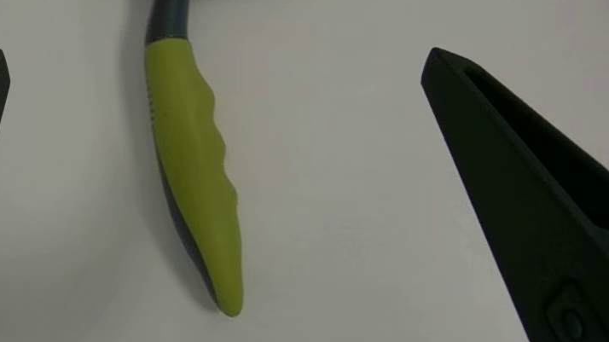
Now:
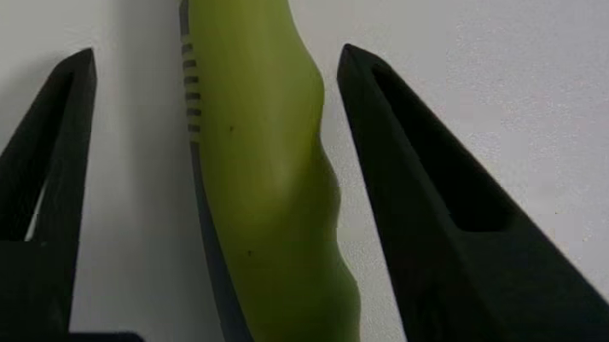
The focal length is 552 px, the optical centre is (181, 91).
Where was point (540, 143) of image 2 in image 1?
[339, 132]
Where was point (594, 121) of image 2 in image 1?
[371, 118]
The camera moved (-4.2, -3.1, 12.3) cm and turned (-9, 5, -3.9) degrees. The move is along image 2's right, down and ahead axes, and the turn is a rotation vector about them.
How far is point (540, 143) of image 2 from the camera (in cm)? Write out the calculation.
Match in image 1: (339, 132)
Lens distortion: small
Without the rotation = (339, 132) rotated by (9, -5, 3.9) degrees = (288, 54)
Parallax in x = 288 − 540 = -252 px
Pixels from centre = 288 − 181 = 107 px
Depth = (focal length × move right − pixels from centre × move ahead) / parallax = (552 × (-4.2) − 107 × 12.3) / (-252) = (-2318.4 − 1316.1) / (-252) = -3634.5 / (-252) = 14.4 cm
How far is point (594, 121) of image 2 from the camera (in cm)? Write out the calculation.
Match in image 1: (371, 118)
Lens distortion: small
Without the rotation = (371, 118) rotated by (9, -5, 3.9) degrees = (320, 42)
Parallax in x = 320 − 594 = -274 px
Pixels from centre = 320 − 181 = 139 px
Depth = (focal length × move right − pixels from centre × move ahead) / parallax = (552 × (-4.2) − 139 × 12.3) / (-274) = (-2318.4 − 1709.7) / (-274) = -4028.1 / (-274) = 14.7 cm
